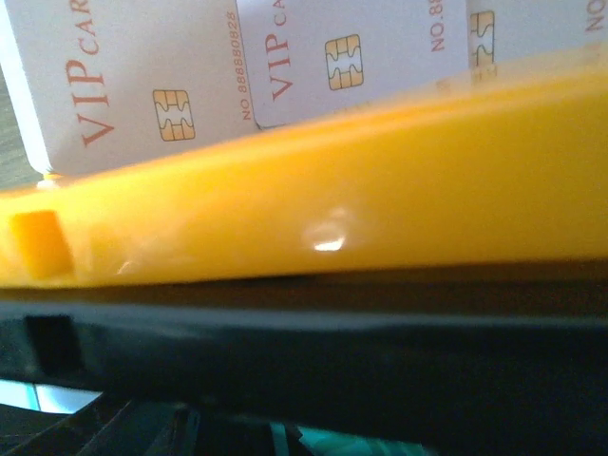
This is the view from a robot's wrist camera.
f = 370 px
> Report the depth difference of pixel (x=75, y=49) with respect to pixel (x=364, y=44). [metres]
Looks like -0.020 metres.
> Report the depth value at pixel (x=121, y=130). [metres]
Depth: 0.070 metres.
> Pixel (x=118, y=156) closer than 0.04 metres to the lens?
no
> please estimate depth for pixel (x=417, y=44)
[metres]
I'd estimate 0.081 metres.
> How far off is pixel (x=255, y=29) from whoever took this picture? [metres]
0.087 metres, roughly.
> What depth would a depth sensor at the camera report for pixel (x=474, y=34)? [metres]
The camera is 0.079 metres from pixel (x=474, y=34).
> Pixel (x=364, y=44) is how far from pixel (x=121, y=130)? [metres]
Somewhere around 0.055 metres.
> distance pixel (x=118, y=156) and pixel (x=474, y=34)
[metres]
Just about 0.077 metres.
